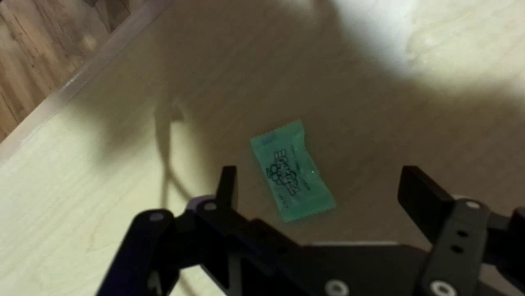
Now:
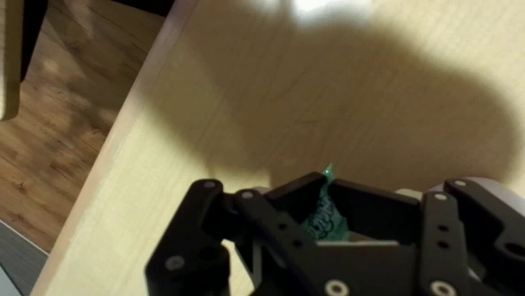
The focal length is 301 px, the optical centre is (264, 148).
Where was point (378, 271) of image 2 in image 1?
on the gripper
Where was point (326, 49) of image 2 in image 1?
[323, 105]
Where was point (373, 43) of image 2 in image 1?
[390, 121]
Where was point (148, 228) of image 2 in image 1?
[24, 248]
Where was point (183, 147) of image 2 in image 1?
[102, 163]
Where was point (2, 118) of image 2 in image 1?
out of view
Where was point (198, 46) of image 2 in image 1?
[166, 44]
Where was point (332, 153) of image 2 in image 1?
hidden
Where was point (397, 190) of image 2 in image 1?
on the gripper
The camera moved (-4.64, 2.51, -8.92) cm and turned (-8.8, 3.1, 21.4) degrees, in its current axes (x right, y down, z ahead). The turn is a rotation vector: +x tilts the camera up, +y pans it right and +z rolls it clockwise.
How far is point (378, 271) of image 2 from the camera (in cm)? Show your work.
Same point in image 1: it moves with the camera, so can't triangulate
Estimated depth ≈ 8.6 cm
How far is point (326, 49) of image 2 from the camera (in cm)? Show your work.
Same point in image 1: (323, 105)
Lens distortion: small
With the camera's turn undone = (323, 105) rotated by (8.8, -3.1, -21.4) degrees = (280, 42)
Parallax in x = 280 − 326 = -46 px
Pixels from centre = 280 − 264 = 16 px
Depth = (focal length × move right − pixels from centre × move ahead) / parallax = (301 × (-4.64) − 16 × (-8.92)) / (-46) = (-1396.64 − (-142.72)) / (-46) = -1253.92 / (-46) = 27.3 cm
